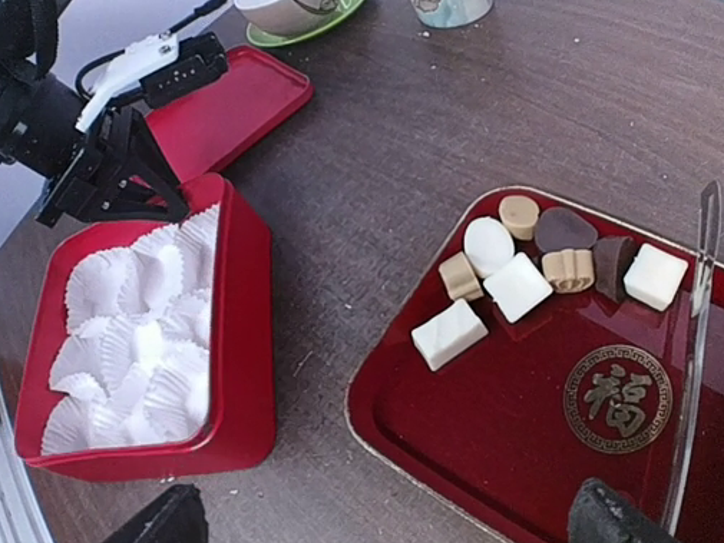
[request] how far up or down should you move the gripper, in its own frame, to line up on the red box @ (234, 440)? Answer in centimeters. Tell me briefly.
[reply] It's 9.3 cm down.
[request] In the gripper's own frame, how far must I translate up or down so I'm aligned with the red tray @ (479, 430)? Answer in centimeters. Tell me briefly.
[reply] The gripper should go 8.4 cm down.
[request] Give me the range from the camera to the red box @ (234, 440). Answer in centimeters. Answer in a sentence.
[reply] The camera is separated from the red box @ (234, 440) by 23.1 cm.
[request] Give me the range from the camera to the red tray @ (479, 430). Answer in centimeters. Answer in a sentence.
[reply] The camera is separated from the red tray @ (479, 430) by 22.8 cm.
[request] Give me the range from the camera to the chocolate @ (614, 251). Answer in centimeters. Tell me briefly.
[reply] The camera is separated from the chocolate @ (614, 251) by 22.3 cm.
